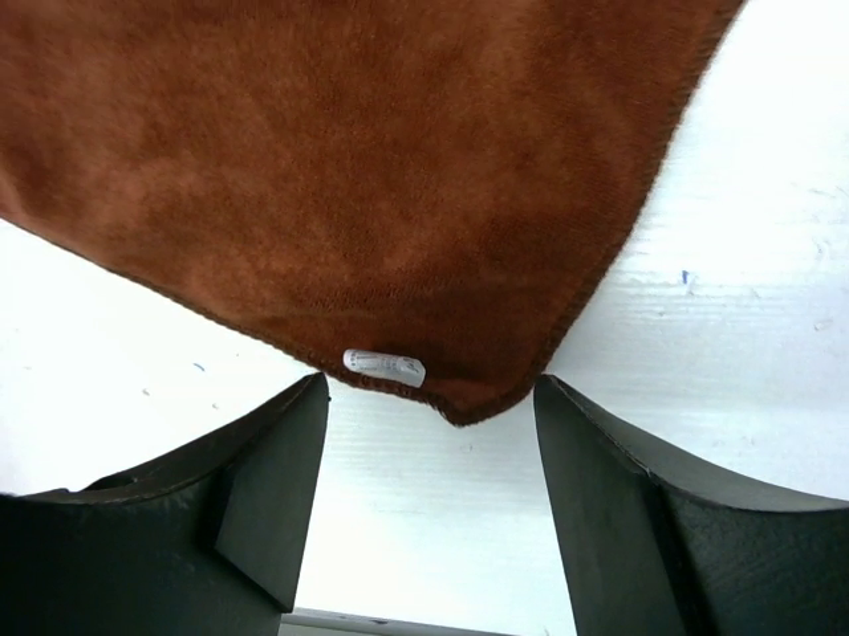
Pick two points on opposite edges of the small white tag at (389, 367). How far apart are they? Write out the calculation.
Actual size ≈ 2.9 cm
Edge pixels: (343, 355), (424, 376)
Size in pixels = √((424 − 343)² + (376 − 355)²) = 84 px
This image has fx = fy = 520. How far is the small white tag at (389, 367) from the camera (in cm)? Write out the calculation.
Distance = focal length × actual size / size in pixels = 520 × 2.9 / 84 = 18.0 cm
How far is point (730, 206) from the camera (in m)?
0.148
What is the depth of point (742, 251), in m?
0.152
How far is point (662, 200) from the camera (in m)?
0.151
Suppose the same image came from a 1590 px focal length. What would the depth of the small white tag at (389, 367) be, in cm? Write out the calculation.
Distance = focal length × actual size / size in pixels = 1590 × 2.9 / 84 = 54.9 cm
